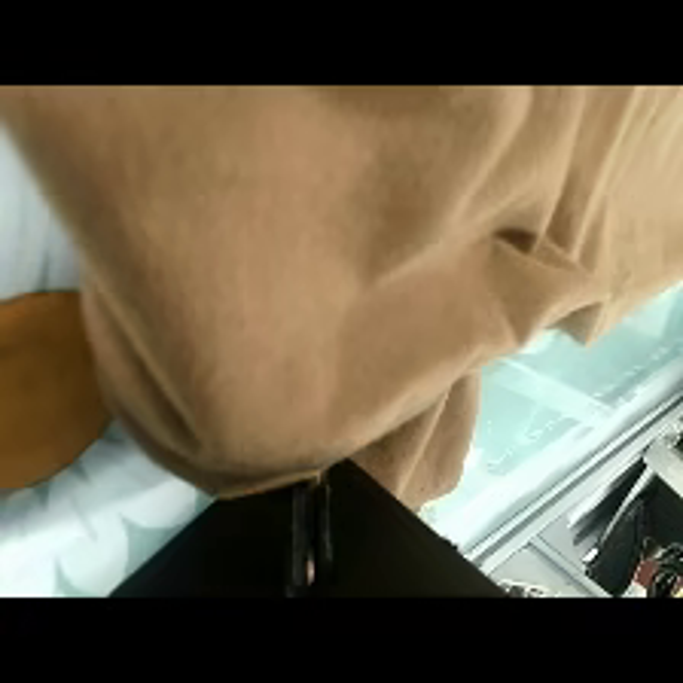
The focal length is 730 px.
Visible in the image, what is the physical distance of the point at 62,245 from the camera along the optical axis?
10.3 centimetres

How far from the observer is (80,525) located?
13.7 centimetres

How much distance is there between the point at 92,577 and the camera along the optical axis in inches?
5.84

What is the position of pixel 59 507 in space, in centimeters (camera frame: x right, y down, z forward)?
(-4.6, 2.8, 13.1)

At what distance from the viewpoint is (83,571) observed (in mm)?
145

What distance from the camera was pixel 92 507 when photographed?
136 mm

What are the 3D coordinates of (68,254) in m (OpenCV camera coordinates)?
(-0.036, -0.014, 0.104)

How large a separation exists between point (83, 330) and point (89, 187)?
0.98 inches

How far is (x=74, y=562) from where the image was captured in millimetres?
142

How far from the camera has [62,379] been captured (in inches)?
4.49

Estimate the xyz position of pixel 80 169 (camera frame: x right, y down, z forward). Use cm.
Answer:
(-3.1, -2.4, 9.5)

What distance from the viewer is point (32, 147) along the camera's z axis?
0.093 metres

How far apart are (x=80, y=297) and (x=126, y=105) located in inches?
1.19

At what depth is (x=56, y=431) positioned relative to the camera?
11.9 centimetres

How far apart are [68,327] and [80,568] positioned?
5.8cm
